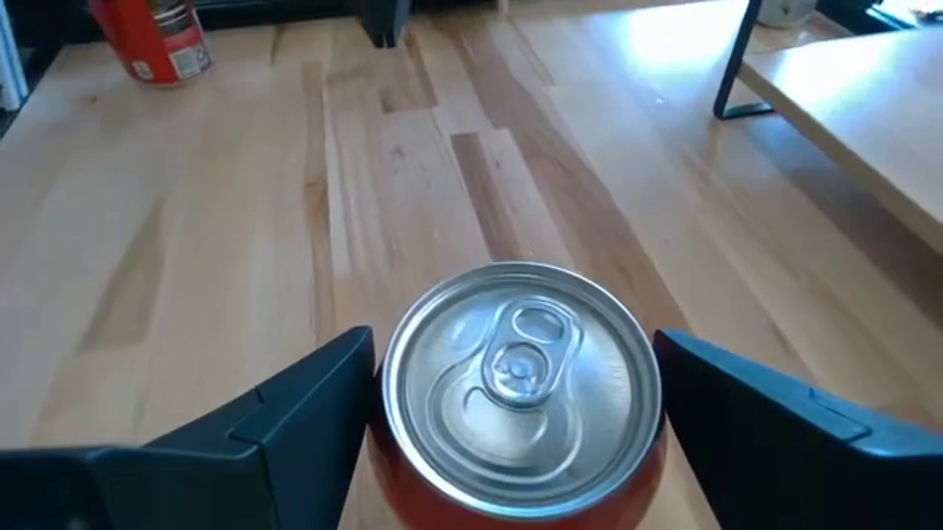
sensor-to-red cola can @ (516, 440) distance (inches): 3.4
